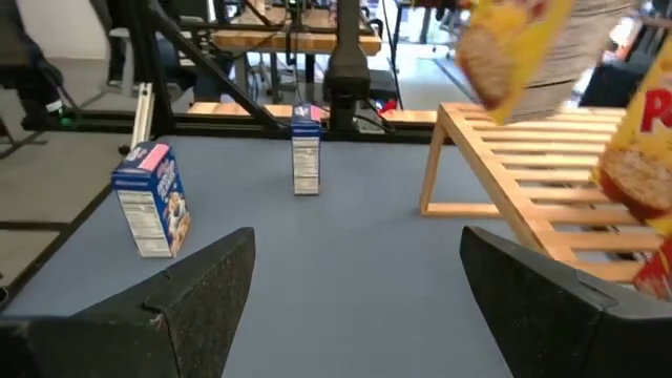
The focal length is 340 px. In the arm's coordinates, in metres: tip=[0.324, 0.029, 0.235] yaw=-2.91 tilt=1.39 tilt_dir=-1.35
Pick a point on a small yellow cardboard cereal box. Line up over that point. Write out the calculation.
Small yellow cardboard cereal box: at (532, 40)
Where the gripper would land: below the picture
Gap right in the picture ≈ 0.092 m
Gap up in the picture ≈ 0.103 m
Picture right, in the arm's axes = (cos(yaw), sin(yaw)) = (cos(-2.91), sin(-2.91)) = (-0.973, -0.230)
Picture up, in the arm's axes = (-sin(yaw), cos(yaw)) = (0.230, -0.973)
Move = gap right × picture right + gap up × picture up = 0.092 × (-0.973, -0.230) + 0.103 × (0.230, -0.973) = (-0.066, -0.121) m
Goal = tip + move = (0.324, 0.029) + (-0.066, -0.121) = (0.258, -0.092) m
Length of the move = √((-0.066)² + (-0.121)²) = 0.138 m
Lined up already (within 0.02 m)? 0.138 ≥ 0.02, so no
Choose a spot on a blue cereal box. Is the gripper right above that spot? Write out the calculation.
Blue cereal box: at (148, 188)
Where the gripper would land: below the picture
Gap right in the picture ≈ -0.203 m
Gap up in the picture ≈ 0.221 m
Picture right, in the arm's axes = (cos(yaw), sin(yaw)) = (cos(-2.91), sin(-2.91)) = (-0.973, -0.230)
Picture up, in the arm's axes = (-sin(yaw), cos(yaw)) = (0.230, -0.973)
Move = gap right × picture right + gap up × picture up = -0.203 × (-0.973, -0.230) + 0.221 × (0.230, -0.973) = (0.248, -0.168) m
Goal = tip + move = (0.324, 0.029) + (0.248, -0.168) = (0.572, -0.139) m
Length of the move = √(0.248² + (-0.168)²) = 0.300 m
Lined up (within 0.02 m)? 0.300 ≥ 0.02, so no
